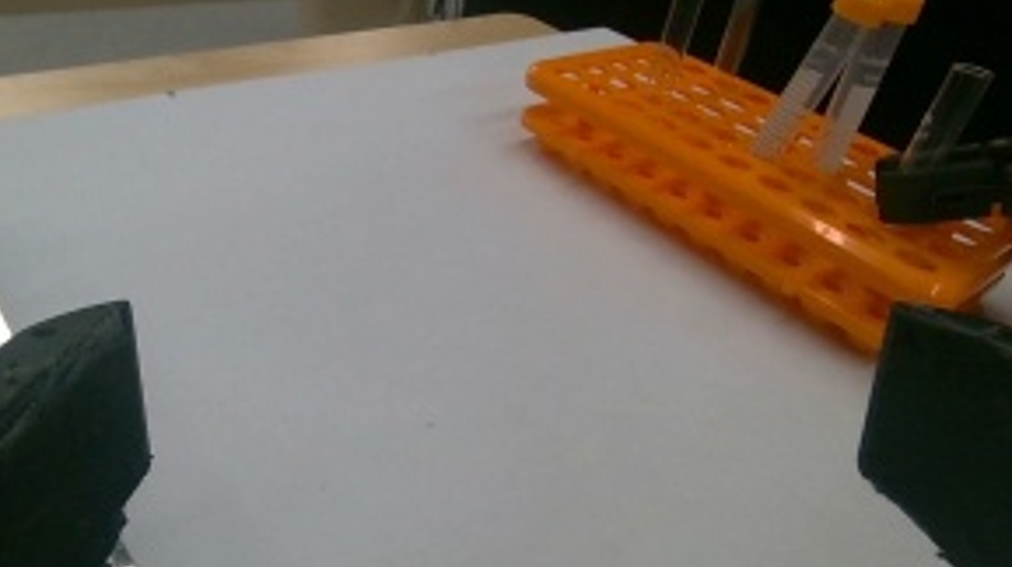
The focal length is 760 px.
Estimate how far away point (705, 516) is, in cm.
25.6
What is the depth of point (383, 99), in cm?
48.1
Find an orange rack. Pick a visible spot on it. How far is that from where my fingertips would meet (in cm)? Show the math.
Where the fingertips would meet: at (490, 331), depth: about 11.2 cm
Orange rack: at (649, 117), depth: about 39.5 cm
Ahead = object depth - fingertip depth = 39.5 - 11.2 = 28.3 cm
Right of the fingertips: about 10.8 cm
Down from the fingertips: about -10.7 cm
Straight-line distance = sqrt(ahead^2 + right^2 + down^2) = sqrt(28.3^2 + 10.8^2 + (-10.7)^2) = 32.1 cm
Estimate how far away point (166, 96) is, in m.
0.442
